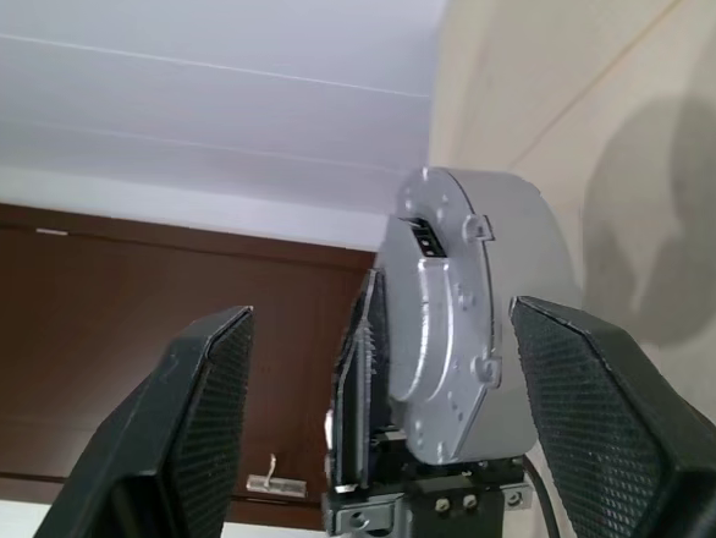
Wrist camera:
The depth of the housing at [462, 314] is 0.119 m.
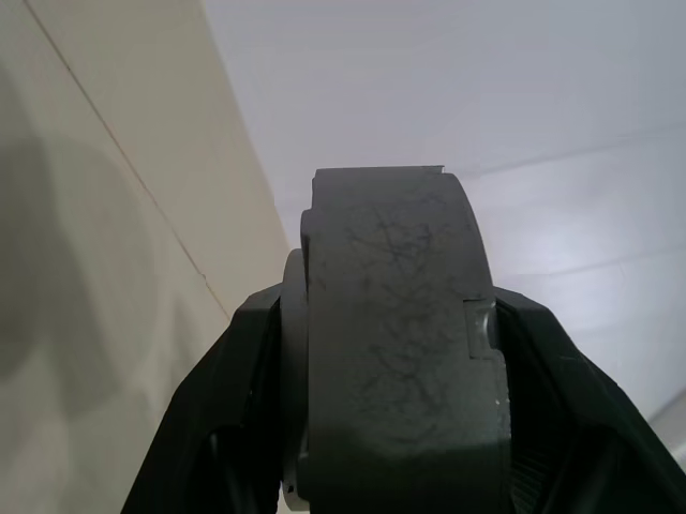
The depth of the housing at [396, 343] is 0.066 m.
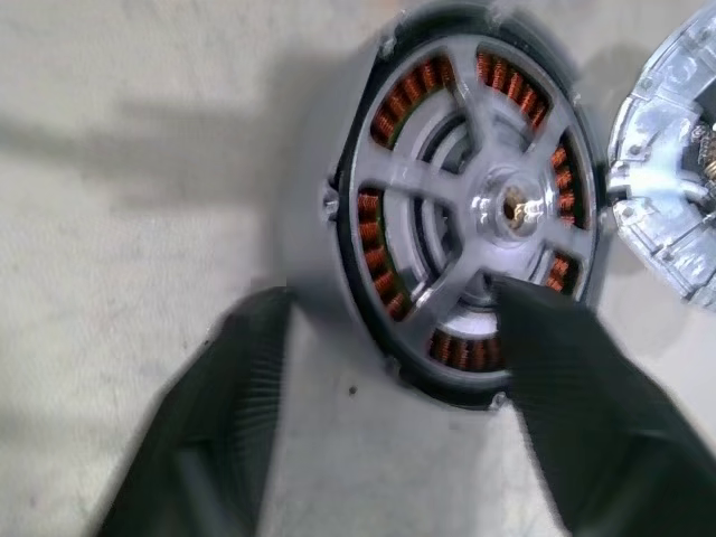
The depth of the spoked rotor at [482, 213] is 0.106 m.
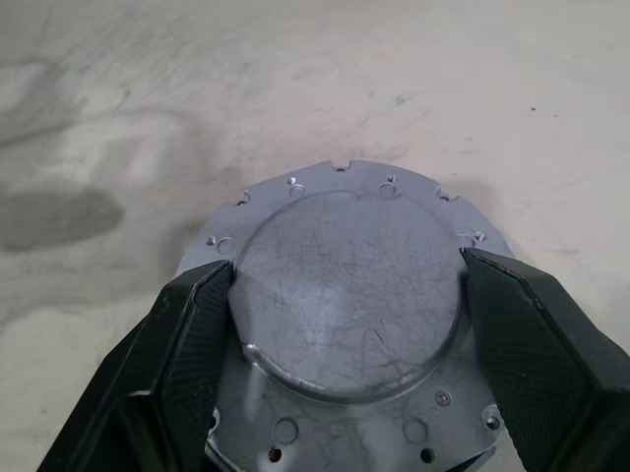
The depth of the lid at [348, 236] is 0.104 m.
